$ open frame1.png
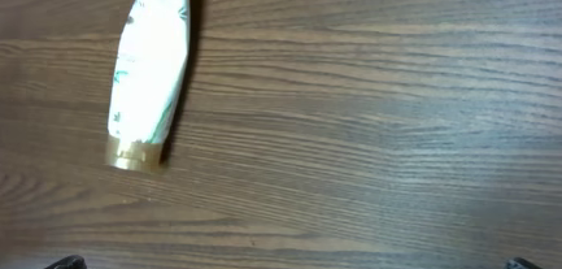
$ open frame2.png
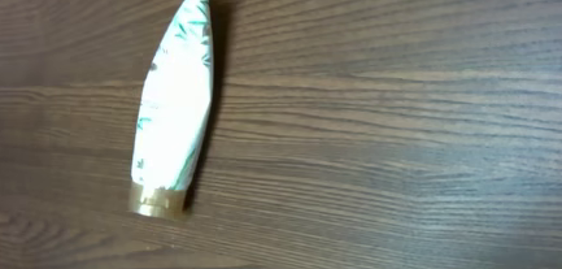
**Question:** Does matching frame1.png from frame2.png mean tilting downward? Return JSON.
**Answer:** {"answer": "yes"}

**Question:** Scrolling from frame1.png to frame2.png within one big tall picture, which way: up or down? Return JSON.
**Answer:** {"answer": "up"}

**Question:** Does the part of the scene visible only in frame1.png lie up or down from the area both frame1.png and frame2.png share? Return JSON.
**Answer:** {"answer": "down"}

